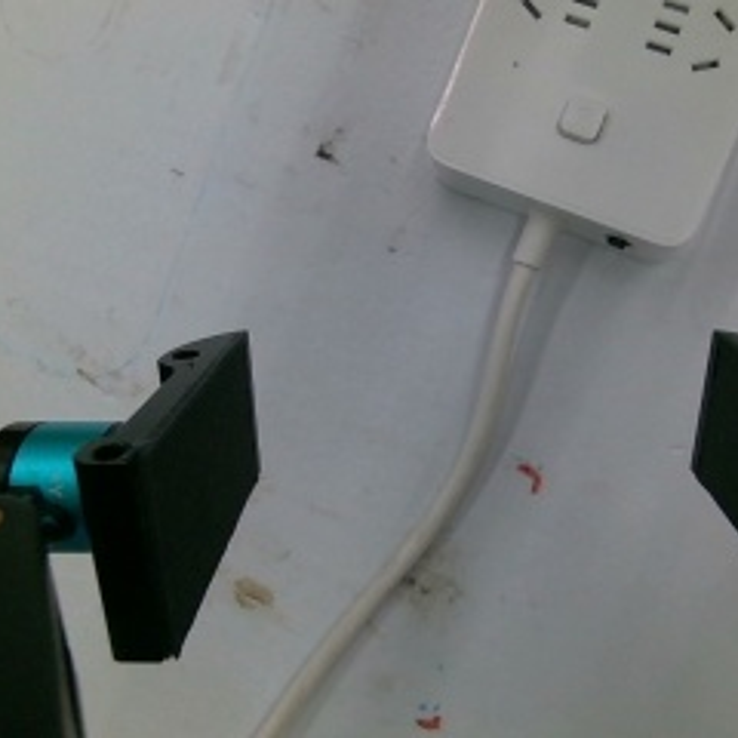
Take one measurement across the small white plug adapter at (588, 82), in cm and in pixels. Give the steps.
Actual size ≈ 8.4 cm
Endpoints: (467, 38), (736, 136)
Apparent size = √((736 − 467)² + (136 − 38)²) = 286 px
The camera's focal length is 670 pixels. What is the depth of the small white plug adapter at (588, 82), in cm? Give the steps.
Distance from the camera = focal length × actual size / apparent size = 670 × 8.4 / 286 = 19.7 cm
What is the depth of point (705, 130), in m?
0.192
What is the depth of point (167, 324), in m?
0.252
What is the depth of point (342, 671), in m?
0.243
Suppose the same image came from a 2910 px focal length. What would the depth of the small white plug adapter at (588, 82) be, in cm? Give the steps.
Distance from the camera = focal length × actual size / apparent size = 2910 × 8.4 / 286 = 85.5 cm
